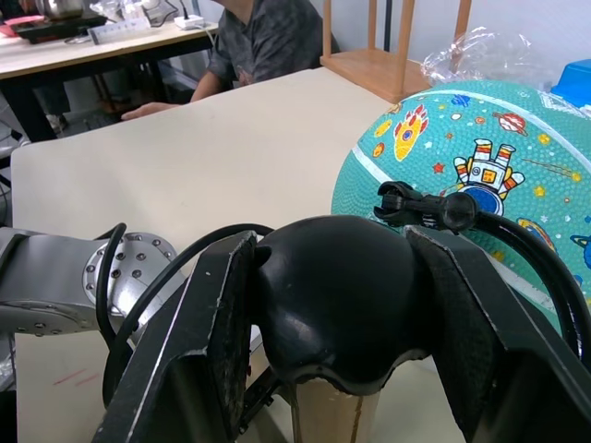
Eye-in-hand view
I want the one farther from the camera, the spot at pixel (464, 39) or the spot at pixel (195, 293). spot at pixel (464, 39)
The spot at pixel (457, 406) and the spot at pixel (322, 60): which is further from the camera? spot at pixel (322, 60)
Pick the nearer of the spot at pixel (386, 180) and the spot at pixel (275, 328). spot at pixel (275, 328)
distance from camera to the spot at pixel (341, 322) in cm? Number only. 7.1
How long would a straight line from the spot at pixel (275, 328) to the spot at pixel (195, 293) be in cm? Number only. 1.9
